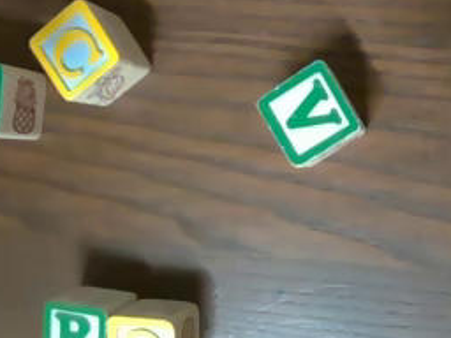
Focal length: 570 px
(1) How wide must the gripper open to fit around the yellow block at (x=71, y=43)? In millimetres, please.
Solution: 30
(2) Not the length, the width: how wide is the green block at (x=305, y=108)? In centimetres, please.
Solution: 2.9
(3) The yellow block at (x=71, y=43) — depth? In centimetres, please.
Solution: 22.5
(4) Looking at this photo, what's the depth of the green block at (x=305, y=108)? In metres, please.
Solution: 0.211
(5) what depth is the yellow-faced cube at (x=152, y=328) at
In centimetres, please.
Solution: 23.6
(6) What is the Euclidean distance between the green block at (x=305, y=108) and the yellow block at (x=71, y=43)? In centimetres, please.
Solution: 9.8
